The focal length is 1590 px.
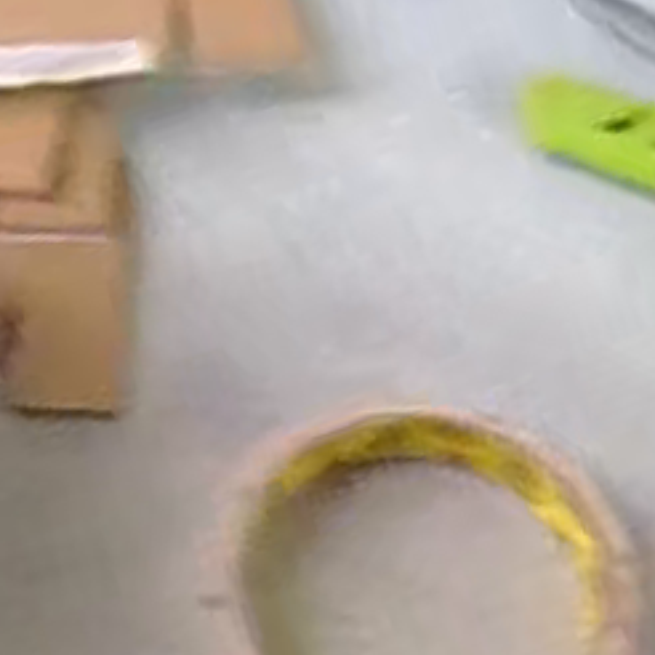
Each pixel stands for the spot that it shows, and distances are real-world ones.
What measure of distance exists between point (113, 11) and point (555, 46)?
0.401ft

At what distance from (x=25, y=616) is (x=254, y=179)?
138 millimetres

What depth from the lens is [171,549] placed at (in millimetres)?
364

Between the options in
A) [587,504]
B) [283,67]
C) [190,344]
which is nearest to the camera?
[587,504]

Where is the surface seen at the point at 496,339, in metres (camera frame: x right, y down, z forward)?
(0.042, 0.003, 0.407)

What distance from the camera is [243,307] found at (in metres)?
0.407

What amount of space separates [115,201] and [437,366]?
0.092m

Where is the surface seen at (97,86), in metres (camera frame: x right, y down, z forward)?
(-0.061, -0.064, 0.418)

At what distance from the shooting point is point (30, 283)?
1.294 ft

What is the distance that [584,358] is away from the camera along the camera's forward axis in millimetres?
403

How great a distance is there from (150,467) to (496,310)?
99 mm

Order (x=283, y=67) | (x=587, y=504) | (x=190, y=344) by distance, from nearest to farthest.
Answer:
(x=587, y=504), (x=190, y=344), (x=283, y=67)

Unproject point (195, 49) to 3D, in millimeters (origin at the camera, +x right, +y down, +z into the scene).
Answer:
(-36, -76, 435)

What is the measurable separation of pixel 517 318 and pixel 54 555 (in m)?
0.133

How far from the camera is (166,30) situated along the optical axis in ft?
1.419

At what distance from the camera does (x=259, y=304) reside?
40.8 centimetres

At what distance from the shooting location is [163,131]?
423mm

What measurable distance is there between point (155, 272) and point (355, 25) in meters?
0.098

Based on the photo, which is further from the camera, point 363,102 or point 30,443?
point 363,102

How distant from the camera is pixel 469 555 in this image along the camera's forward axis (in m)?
0.370

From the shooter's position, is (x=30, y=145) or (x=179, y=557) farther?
(x=30, y=145)

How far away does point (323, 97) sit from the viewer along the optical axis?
44.0 centimetres

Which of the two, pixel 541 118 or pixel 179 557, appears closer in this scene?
pixel 179 557
